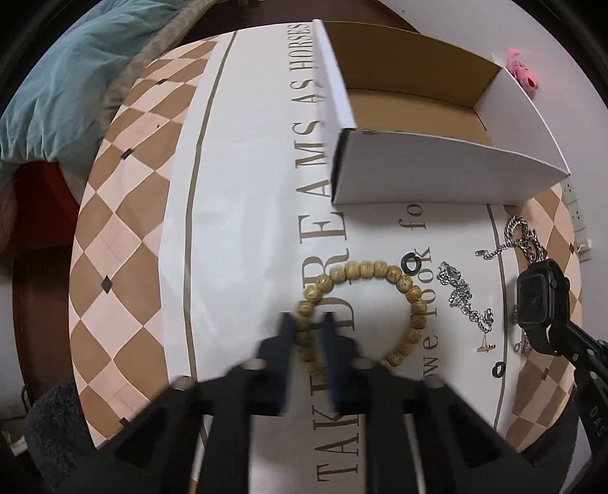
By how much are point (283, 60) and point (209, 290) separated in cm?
22.8

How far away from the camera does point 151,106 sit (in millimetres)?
169

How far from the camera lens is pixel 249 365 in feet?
0.261

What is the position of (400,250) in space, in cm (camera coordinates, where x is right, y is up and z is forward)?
(5.8, 0.5, 13.6)

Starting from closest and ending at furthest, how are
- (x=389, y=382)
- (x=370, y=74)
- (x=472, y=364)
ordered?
(x=389, y=382), (x=472, y=364), (x=370, y=74)

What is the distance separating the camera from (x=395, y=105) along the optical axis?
0.513ft

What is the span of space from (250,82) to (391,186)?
0.166 metres

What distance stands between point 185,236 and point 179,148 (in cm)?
8.0

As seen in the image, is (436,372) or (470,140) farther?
(470,140)

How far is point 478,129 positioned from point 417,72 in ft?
0.273

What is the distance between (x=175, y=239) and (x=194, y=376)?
90 mm

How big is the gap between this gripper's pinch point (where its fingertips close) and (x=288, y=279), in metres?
0.025

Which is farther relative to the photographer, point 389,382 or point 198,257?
point 198,257

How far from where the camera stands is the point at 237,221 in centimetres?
14.0

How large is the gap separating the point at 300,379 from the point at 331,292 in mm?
54

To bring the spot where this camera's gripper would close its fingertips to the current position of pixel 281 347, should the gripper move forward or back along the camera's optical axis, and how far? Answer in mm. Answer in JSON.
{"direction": "back", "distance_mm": 36}

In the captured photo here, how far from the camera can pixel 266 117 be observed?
15.7cm

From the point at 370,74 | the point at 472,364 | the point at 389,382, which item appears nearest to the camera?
the point at 389,382

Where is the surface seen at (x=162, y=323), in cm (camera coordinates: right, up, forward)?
(-9.4, -4.2, 12.8)

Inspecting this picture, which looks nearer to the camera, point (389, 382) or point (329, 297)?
point (389, 382)

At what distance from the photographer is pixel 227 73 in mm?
173

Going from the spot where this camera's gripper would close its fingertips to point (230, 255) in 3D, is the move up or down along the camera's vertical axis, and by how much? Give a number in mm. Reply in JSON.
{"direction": "up", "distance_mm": 36}

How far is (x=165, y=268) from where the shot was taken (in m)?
0.135

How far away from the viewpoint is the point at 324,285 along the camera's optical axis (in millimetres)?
130

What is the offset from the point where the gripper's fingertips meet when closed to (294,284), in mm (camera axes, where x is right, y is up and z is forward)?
(-6, 20, 2)

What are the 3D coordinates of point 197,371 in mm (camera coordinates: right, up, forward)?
(-68, -70, 122)

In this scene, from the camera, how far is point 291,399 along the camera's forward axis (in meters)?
0.118
